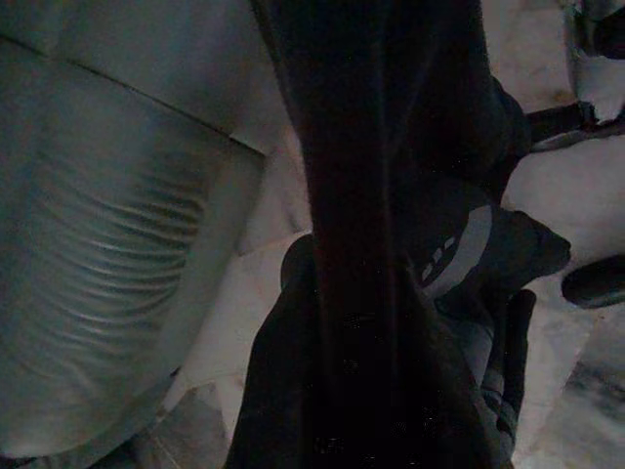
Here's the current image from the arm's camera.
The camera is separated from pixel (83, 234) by 19 in.
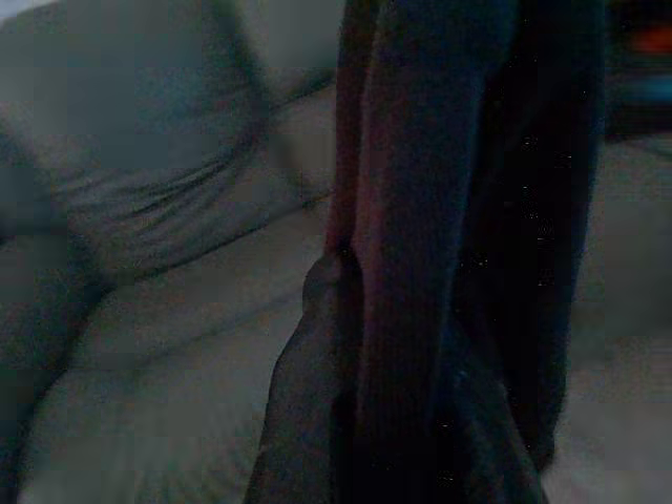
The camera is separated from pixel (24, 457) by 23 in.
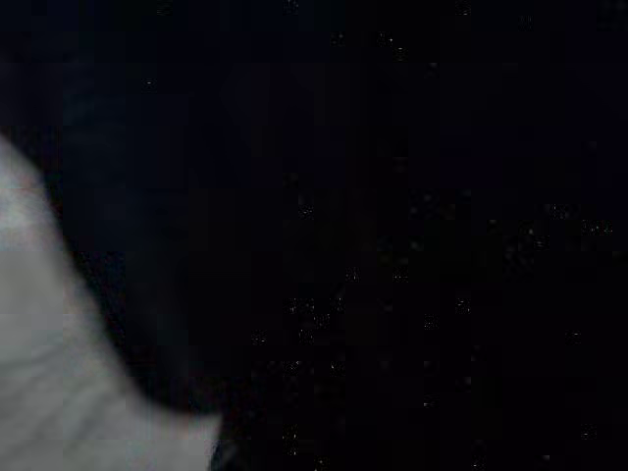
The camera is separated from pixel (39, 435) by 23 in.
